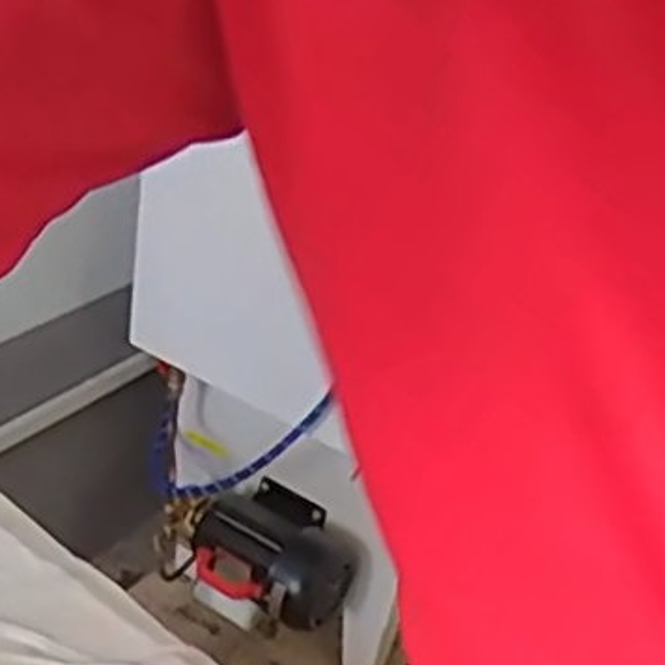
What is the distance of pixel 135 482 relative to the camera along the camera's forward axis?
1792 mm

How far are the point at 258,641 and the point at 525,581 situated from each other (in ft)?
4.695

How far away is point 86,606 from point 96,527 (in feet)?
4.191

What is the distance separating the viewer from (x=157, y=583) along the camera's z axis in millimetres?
1719

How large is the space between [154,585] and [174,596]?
0.037 m

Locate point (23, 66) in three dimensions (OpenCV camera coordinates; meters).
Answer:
(-0.056, -0.048, 0.203)

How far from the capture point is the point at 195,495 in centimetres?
153.4

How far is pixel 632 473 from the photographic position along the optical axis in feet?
0.854

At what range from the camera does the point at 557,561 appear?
0.914 feet

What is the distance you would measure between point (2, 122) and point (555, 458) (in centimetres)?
14.4

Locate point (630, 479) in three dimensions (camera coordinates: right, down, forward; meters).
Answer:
(0.068, 0.034, 0.261)

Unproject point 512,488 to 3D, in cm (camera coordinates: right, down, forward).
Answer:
(4.3, 3.8, 27.2)

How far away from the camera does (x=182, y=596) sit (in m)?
1.718

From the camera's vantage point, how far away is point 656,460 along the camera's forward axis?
0.841 feet

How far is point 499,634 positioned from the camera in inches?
11.69

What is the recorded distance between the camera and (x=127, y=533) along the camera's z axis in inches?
72.81

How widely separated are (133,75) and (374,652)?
1.473 meters
